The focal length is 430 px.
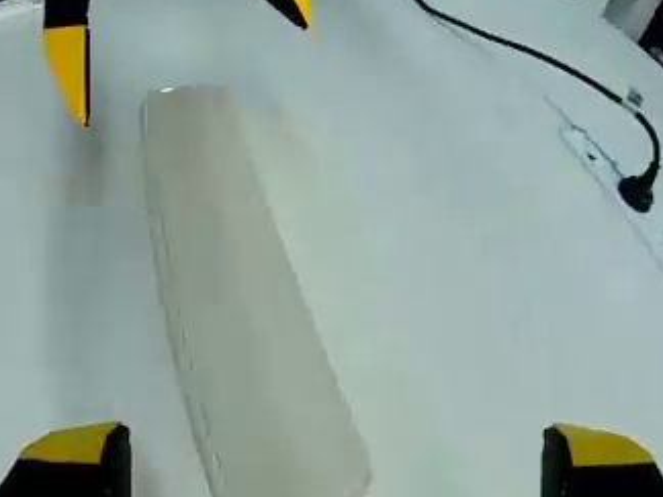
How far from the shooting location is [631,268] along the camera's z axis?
26.1cm

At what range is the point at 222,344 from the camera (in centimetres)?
18.0

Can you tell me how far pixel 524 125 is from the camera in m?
0.342

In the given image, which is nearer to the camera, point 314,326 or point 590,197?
point 314,326

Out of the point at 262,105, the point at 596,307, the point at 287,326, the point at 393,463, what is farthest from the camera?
the point at 262,105

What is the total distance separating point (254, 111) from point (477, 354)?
20.9 centimetres

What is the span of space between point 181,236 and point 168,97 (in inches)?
4.73

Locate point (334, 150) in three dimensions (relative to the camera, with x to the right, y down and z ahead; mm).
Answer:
(2, -63, 272)

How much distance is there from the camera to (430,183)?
0.886 ft

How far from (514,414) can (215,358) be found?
142mm

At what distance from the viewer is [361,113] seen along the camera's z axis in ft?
0.987

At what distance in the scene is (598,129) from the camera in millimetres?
375

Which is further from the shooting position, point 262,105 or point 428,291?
point 262,105

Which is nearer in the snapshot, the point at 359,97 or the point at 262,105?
the point at 262,105

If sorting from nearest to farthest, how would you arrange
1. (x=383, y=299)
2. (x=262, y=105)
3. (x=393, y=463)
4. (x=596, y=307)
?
(x=393, y=463)
(x=383, y=299)
(x=596, y=307)
(x=262, y=105)

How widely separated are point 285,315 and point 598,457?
144mm

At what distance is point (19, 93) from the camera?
0.260m

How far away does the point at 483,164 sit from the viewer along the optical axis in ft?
0.965

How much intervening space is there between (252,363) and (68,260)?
0.109m

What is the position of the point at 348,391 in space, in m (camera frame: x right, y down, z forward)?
(0.007, 0.062, 0.181)

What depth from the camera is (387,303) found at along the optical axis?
21.1cm

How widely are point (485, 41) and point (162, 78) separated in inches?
14.22

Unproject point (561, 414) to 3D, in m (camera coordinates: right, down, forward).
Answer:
(0.118, 0.086, 0.188)
